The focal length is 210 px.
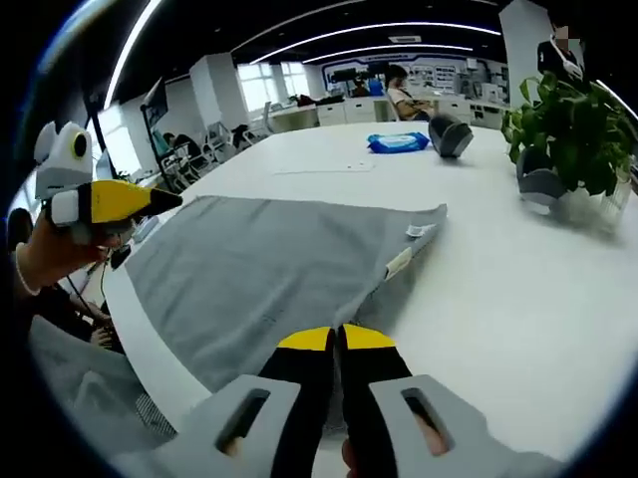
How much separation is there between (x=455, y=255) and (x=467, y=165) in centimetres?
31.7

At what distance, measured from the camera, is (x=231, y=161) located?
2.844ft

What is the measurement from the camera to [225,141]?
11.298 feet

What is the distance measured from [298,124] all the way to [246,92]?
220.2 centimetres

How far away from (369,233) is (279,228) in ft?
0.491

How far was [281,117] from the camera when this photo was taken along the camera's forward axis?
305.7 cm

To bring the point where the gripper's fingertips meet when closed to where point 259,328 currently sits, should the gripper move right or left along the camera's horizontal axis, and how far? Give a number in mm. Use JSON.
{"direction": "left", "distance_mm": 89}

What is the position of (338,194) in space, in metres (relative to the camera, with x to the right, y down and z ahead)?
(0.016, -0.073, 0.400)

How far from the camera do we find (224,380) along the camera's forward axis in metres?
0.157

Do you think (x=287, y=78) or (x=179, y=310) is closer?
(x=179, y=310)

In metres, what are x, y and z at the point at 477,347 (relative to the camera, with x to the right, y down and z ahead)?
(0.137, 0.107, 0.139)

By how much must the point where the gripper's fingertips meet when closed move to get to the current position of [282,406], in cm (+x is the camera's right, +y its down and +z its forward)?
(-2.6, -0.2, -8.1)

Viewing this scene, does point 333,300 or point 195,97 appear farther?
point 195,97

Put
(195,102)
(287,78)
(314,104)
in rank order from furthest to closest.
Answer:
1. (287,78)
2. (195,102)
3. (314,104)

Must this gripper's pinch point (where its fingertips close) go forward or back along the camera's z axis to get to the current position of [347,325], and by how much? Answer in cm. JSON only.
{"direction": "back", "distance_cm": 2.1}

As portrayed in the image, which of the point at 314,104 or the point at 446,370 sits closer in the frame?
the point at 446,370

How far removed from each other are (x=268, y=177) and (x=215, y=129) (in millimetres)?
3987

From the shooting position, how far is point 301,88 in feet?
18.270

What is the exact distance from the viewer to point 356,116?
95.64 inches

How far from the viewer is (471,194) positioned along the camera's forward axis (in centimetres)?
32.3

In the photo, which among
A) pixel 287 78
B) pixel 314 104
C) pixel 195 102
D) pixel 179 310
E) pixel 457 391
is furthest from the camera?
pixel 287 78

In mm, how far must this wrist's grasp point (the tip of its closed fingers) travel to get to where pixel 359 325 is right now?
76

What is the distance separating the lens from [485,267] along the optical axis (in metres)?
0.204

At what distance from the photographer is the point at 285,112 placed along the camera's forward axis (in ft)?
10.022

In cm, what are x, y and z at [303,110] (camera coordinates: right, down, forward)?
(-39.8, -184.4, 276.9)

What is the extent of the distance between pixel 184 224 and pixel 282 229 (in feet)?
1.026

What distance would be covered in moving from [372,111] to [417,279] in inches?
104.77
